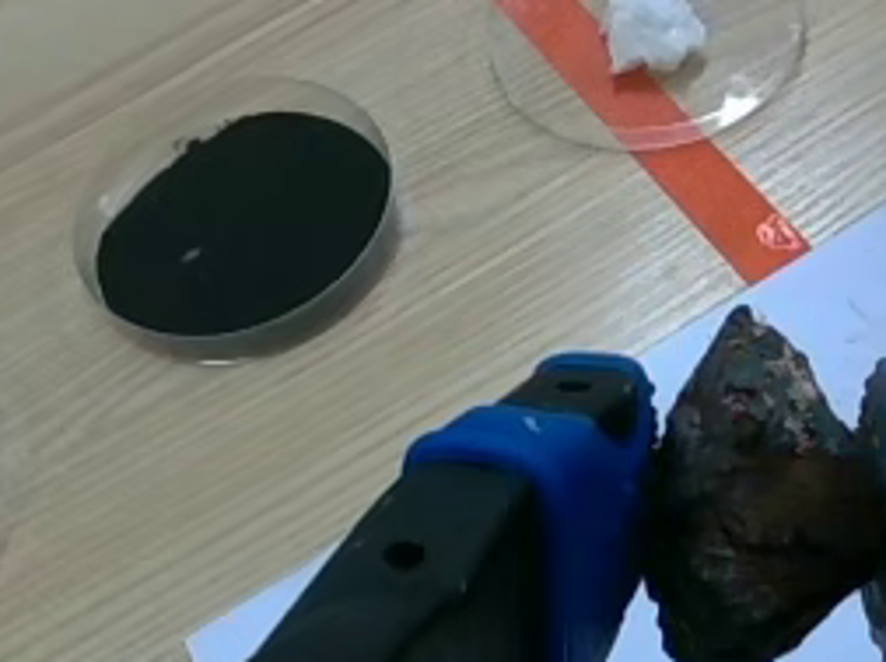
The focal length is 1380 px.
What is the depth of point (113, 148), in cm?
39.7
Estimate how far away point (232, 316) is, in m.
0.358
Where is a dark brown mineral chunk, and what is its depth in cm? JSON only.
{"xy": [765, 481], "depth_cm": 14.1}
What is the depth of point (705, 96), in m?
0.385
